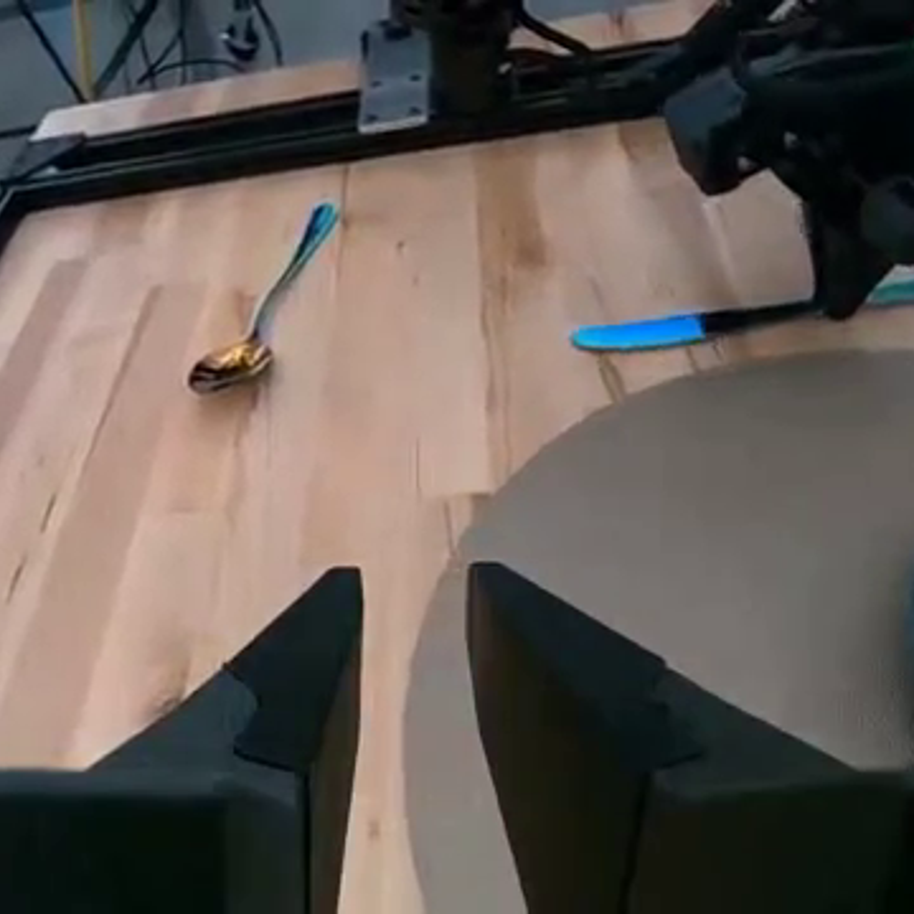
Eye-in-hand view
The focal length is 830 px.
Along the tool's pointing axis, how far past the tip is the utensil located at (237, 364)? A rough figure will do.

362 millimetres more.

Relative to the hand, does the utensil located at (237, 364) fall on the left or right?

Going by the photo, left.

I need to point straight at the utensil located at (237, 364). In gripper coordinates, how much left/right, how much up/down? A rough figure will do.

It's 71 millimetres left and 50 millimetres down in the gripper's frame.

